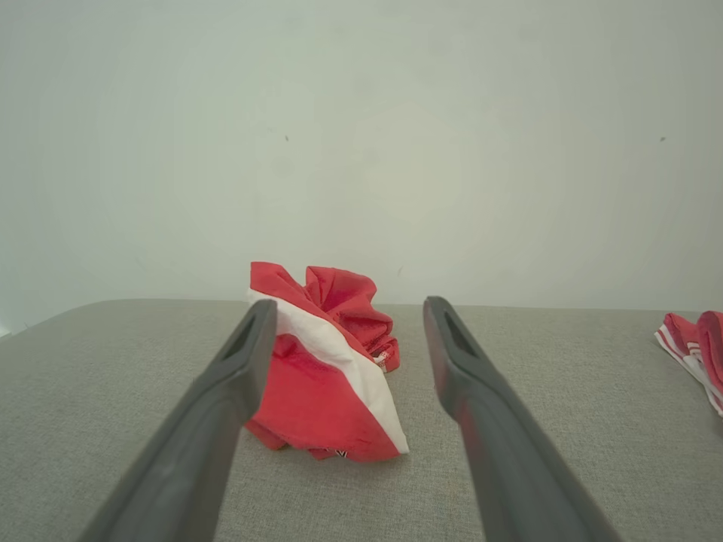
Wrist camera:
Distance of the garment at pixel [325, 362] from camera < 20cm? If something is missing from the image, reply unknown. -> no
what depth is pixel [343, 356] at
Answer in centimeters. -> roughly 24.4cm
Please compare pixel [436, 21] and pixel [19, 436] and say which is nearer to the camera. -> pixel [19, 436]
